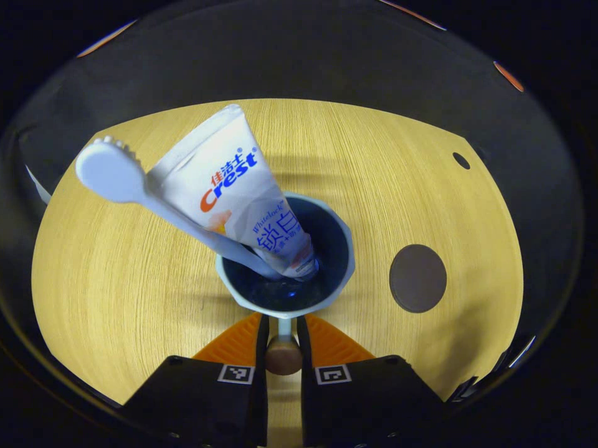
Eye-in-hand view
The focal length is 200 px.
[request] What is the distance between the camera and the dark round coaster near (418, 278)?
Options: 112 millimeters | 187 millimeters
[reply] 187 millimeters
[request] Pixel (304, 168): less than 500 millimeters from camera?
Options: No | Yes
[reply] Yes
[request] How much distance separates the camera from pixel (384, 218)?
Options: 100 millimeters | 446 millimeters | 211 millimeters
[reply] 211 millimeters
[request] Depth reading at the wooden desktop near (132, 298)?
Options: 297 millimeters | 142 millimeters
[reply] 142 millimeters
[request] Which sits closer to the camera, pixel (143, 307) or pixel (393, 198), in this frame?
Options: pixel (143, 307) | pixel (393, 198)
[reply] pixel (143, 307)
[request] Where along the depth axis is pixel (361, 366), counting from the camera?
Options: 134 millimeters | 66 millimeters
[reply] 66 millimeters
